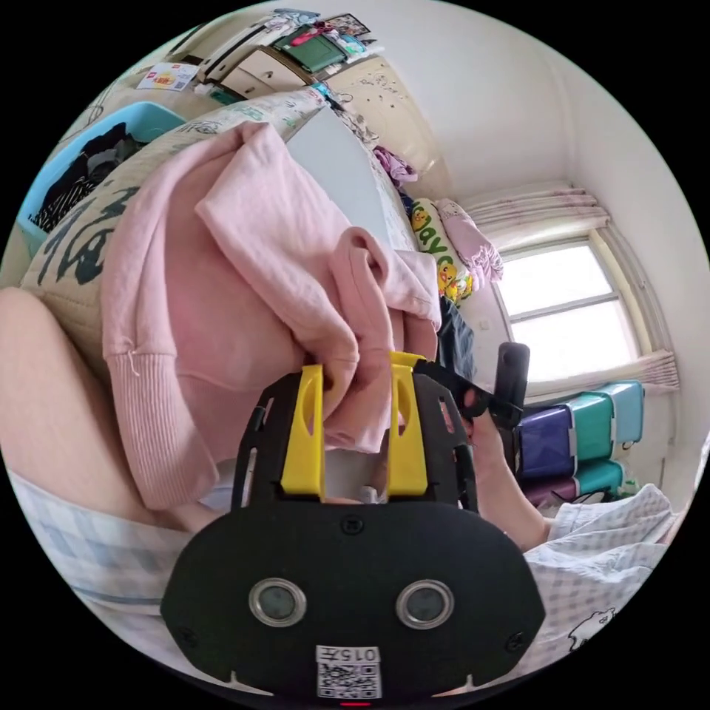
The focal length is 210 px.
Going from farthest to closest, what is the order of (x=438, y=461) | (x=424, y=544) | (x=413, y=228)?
(x=413, y=228)
(x=438, y=461)
(x=424, y=544)

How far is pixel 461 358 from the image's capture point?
2.671 feet

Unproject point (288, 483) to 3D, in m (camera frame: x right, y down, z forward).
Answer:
(-0.023, 0.041, 0.062)

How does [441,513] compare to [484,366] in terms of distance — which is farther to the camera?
[484,366]

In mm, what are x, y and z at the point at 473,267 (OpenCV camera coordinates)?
(884, -719, 1332)

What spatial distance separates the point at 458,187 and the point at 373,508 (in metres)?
3.024

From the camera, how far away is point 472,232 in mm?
1239

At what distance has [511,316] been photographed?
1.738 meters

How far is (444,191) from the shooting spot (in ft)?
6.035

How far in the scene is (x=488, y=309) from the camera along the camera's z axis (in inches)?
67.20

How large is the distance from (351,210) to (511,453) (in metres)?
1.313

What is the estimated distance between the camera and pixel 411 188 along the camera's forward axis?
5.849ft

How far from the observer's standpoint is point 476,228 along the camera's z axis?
4.172 feet

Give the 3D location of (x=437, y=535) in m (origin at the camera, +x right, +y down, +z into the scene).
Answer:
(0.022, 0.046, 0.041)

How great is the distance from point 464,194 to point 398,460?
3.090m

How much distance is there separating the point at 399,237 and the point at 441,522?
107.7 cm

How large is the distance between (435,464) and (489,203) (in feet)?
9.364

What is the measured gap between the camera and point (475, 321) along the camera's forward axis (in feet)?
5.765

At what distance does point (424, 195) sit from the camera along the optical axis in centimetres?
187.1

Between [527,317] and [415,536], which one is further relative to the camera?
[527,317]

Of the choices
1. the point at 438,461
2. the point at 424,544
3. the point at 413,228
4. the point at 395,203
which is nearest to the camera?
the point at 424,544

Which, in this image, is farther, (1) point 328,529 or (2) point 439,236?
(2) point 439,236

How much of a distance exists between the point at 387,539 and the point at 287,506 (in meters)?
0.029
